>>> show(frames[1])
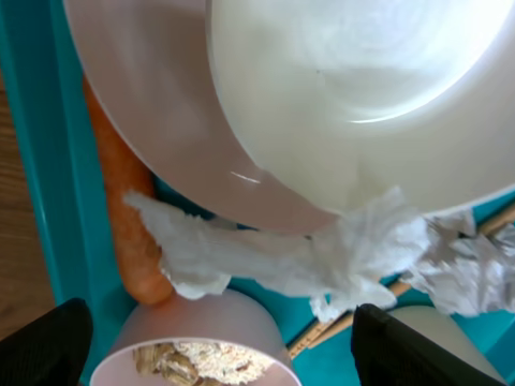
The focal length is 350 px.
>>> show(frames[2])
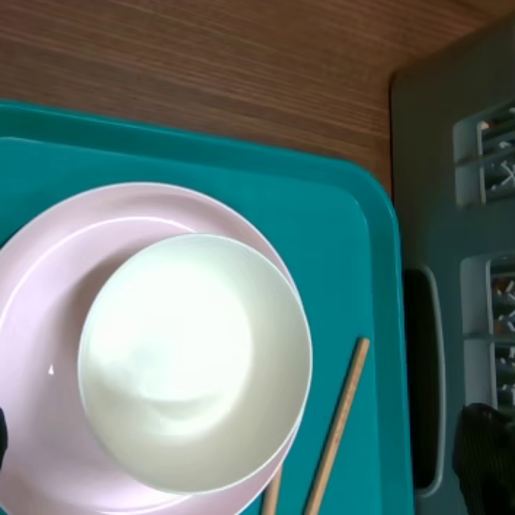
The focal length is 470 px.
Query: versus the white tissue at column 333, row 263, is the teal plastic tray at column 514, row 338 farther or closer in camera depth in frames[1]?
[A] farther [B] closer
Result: A
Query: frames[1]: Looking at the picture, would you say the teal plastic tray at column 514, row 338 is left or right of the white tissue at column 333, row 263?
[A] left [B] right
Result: B
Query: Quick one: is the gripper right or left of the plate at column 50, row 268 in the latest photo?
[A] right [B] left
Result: A
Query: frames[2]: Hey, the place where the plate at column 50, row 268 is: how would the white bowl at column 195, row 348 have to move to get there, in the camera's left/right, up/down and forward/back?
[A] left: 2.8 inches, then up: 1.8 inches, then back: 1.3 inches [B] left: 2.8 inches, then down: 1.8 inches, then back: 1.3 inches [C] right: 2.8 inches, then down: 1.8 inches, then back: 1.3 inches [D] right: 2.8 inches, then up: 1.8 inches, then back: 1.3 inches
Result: A
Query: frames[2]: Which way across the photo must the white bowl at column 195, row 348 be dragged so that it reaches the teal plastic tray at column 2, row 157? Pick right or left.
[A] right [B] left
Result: B
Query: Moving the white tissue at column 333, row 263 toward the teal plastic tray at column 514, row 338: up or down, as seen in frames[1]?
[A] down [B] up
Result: A
